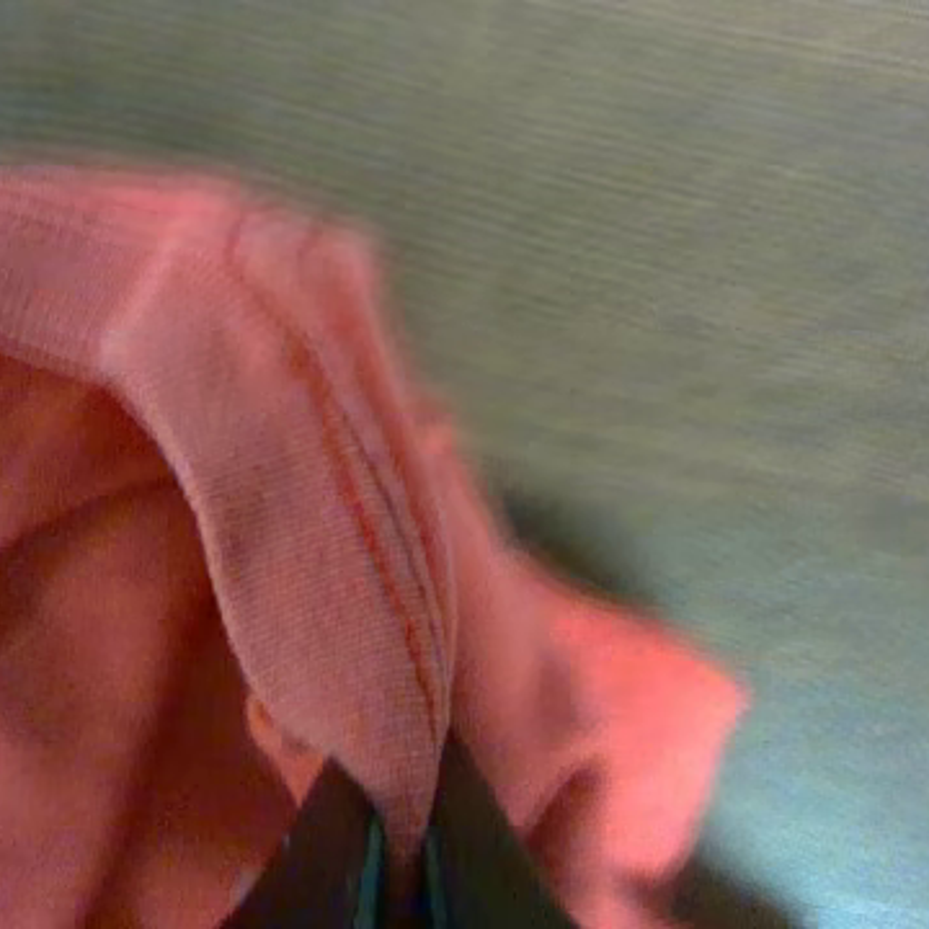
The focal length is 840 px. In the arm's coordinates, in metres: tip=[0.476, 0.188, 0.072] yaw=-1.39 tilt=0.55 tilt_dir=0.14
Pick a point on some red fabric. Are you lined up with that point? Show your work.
Red fabric: at (99, 571)
Spot straight below the gripper: (388, 676)
Error right in the picture ≈ -0.044 m
Error up in the picture ≈ 0.021 m
Picture right, in the arm's axes = (cos(yaw), sin(yaw)) = (cos(-1.39), sin(-1.39)) = (0.180, -0.984)
Picture up, in the arm's axes = (-sin(yaw), cos(yaw)) = (0.984, 0.180)
Move = error right × picture right + error up × picture up = -0.044 × (0.180, -0.984) + 0.021 × (0.984, 0.180) = (0.013, 0.047) m
Goal = tip + move = (0.476, 0.188) + (0.013, 0.047) = (0.489, 0.235) m
Length of the move = √(0.013² + 0.047²) = 0.049 m
Lined up (within 0.02 m)? 0.049 ≥ 0.02, so no
